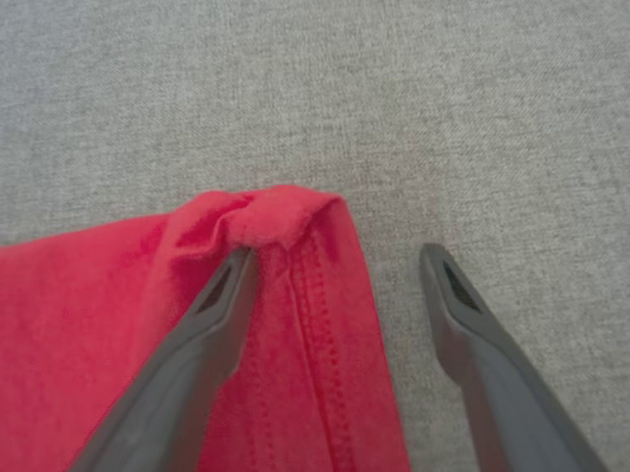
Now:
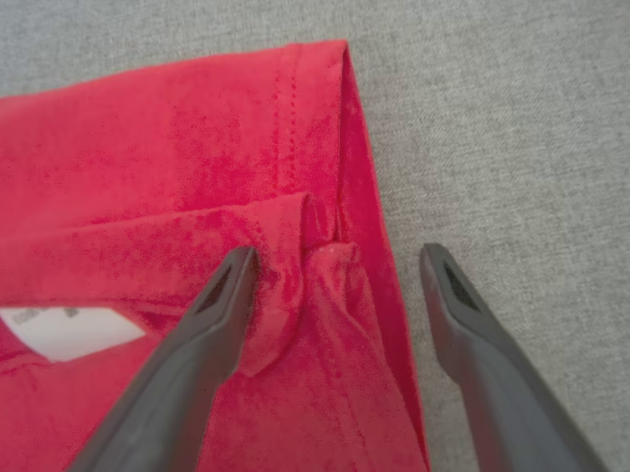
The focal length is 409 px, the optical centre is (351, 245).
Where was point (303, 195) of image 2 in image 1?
moved
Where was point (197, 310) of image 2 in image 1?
on the gripper
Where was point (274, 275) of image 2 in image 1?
moved
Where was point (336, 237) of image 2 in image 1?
moved
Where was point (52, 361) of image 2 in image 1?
out of view
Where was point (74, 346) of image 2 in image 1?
out of view
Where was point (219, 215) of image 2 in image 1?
moved
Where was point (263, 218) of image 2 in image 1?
moved
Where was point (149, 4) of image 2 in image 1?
hidden
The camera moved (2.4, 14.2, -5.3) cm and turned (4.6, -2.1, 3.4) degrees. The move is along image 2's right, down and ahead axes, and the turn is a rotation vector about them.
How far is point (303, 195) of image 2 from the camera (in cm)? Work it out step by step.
Match in image 1: it moved, so can't triangulate
Estimated depth: about 10.6 cm
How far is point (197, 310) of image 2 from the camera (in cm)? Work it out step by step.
Match in image 1: it moves with the camera, so can't triangulate
Estimated depth: about 8.5 cm
